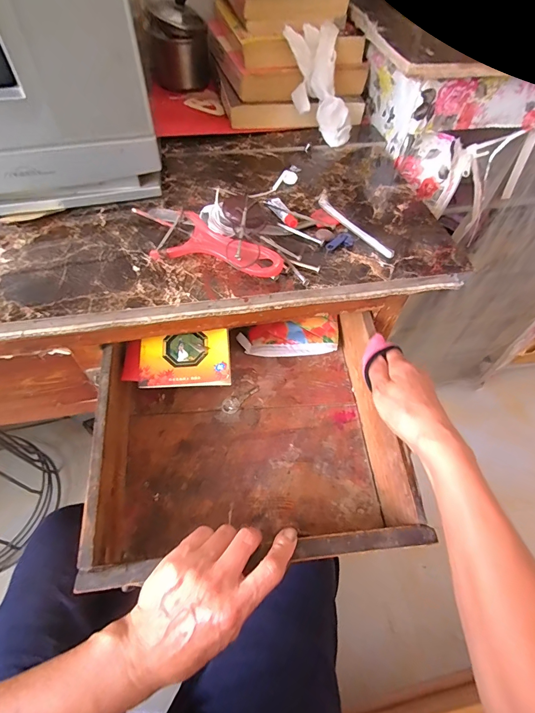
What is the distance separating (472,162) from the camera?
1.591ft

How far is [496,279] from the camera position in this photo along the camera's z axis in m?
0.739

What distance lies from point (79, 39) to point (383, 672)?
114.2 centimetres

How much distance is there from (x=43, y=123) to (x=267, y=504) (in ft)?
1.445

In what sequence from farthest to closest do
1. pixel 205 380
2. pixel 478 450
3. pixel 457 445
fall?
pixel 478 450 → pixel 205 380 → pixel 457 445

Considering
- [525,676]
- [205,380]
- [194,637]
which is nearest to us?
[525,676]

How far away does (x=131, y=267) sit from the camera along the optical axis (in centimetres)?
33.4

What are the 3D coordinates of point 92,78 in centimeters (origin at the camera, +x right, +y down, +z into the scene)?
(-14.9, -23.7, 30.3)

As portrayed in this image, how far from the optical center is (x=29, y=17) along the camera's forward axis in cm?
26.4

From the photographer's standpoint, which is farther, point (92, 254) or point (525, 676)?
point (92, 254)

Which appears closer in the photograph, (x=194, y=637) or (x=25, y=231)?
(x=194, y=637)

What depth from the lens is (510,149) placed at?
48.9cm

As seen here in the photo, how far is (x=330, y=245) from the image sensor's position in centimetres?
36.1

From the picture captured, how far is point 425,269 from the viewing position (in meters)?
0.347

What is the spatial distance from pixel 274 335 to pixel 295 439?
14.7 cm

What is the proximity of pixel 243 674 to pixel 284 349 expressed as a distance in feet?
1.328

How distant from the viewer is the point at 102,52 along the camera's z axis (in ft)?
0.961

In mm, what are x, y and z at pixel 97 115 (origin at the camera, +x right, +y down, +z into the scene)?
(-153, -218, 322)

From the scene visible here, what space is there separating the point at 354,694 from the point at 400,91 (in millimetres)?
1144

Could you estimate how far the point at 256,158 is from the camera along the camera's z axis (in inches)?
18.03

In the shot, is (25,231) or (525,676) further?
(25,231)

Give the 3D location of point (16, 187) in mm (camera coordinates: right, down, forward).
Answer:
(-247, -166, 352)

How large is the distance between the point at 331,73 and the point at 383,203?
20.4 cm
